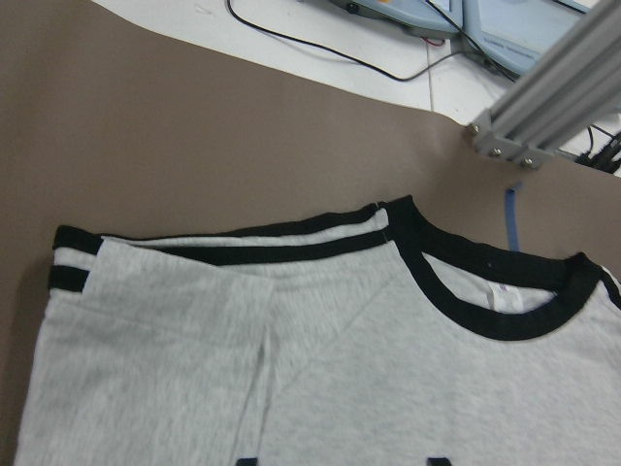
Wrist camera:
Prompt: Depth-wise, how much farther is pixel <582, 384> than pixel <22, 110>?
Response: Roughly 4.5 centimeters

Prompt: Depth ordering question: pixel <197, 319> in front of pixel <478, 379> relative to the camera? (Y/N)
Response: Y

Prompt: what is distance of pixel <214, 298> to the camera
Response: Roughly 25.2 centimeters

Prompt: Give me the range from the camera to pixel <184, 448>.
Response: Roughly 21.9 centimeters

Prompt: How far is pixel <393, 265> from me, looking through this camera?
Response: Roughly 30.4 centimeters

